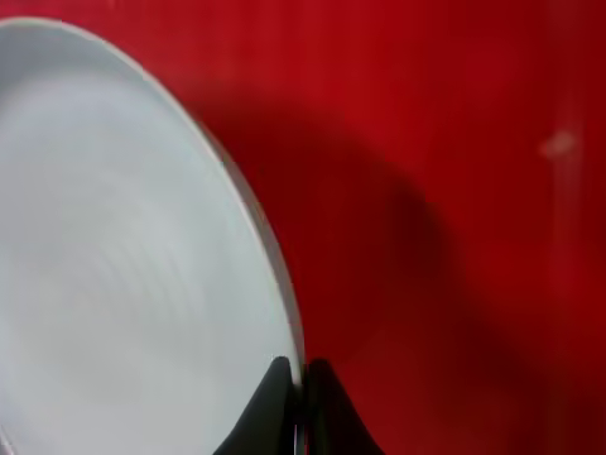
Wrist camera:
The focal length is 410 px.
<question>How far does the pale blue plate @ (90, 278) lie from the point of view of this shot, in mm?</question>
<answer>Its depth is about 145 millimeters.</answer>
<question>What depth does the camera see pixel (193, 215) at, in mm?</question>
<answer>123 millimeters from the camera.</answer>
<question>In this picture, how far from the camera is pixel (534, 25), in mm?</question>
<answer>Pixel (534, 25) sits about 133 millimeters away.</answer>
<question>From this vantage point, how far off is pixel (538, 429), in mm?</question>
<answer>About 138 millimeters from the camera.</answer>
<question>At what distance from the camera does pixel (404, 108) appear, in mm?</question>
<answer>About 142 millimeters from the camera.</answer>
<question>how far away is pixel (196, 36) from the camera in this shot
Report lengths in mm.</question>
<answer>Estimated at 153 millimeters.</answer>
